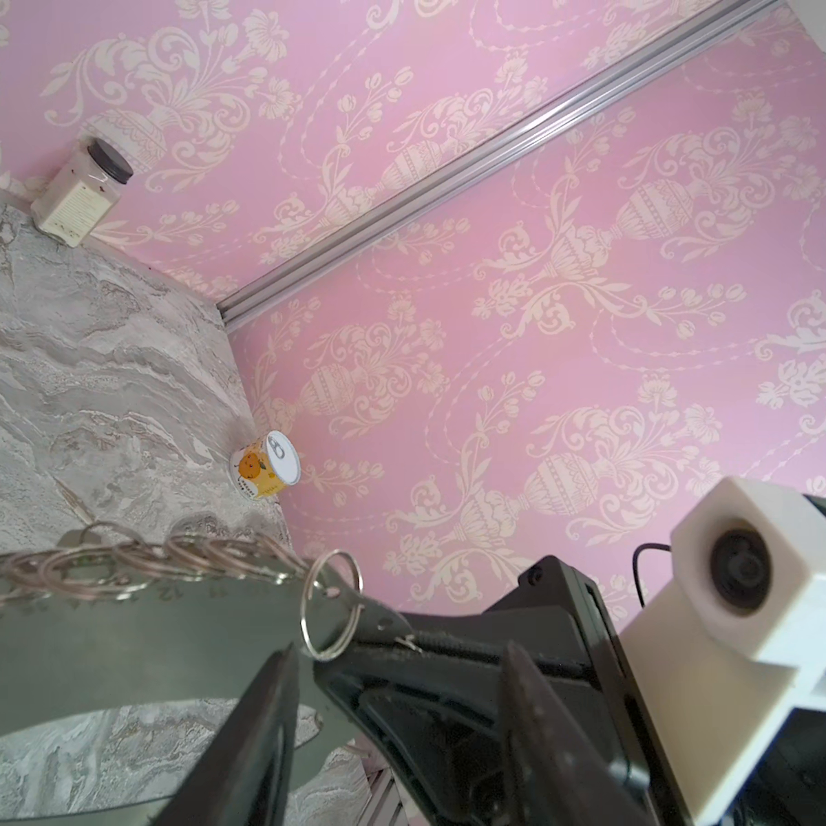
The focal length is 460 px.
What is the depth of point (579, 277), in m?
0.68
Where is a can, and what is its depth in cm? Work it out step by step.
Position in the image: (268, 469)
Opposite edges: (235, 482), (294, 451)
Size in the image = √((294 − 235)² + (482 − 451)²) = 67 px
True size ≈ 8.6 cm
Distance from the camera = focal length × true size ÷ size in the image = 460 × 8.6 ÷ 67 = 59.0 cm
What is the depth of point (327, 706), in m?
0.13
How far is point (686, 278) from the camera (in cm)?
64.1
